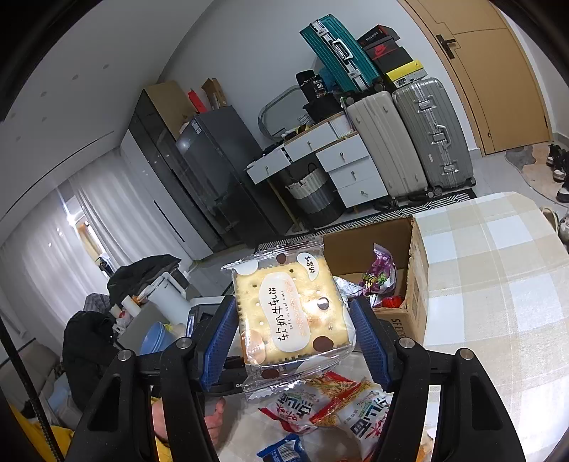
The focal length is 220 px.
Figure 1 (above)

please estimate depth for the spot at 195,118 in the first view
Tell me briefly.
It's about 1.9 meters away.
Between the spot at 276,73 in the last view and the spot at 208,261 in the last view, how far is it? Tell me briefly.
Looks like 3.0 meters.
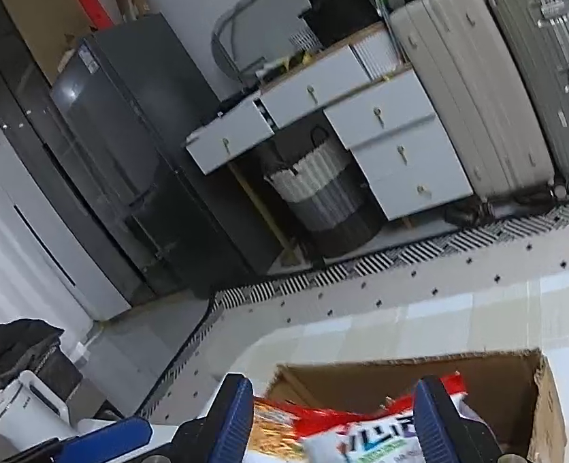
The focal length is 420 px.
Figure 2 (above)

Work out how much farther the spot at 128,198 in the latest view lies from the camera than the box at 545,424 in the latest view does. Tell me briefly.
About 2.4 meters further away.
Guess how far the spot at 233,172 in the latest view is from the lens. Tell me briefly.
About 2.2 meters.
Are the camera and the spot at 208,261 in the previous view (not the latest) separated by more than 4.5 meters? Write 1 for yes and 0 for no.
0
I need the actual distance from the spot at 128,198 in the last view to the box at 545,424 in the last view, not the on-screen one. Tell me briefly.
Around 2.7 meters.
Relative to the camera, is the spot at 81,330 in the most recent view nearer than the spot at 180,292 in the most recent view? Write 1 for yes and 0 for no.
0
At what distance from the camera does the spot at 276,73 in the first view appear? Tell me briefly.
It's about 1.8 meters away.
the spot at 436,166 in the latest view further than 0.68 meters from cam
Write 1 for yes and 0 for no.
1
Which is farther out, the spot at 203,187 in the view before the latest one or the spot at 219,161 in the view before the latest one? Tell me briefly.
Looks like the spot at 203,187 in the view before the latest one.
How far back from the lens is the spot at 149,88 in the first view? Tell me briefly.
I'd say 1.9 meters.
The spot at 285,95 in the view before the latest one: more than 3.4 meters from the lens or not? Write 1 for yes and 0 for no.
0
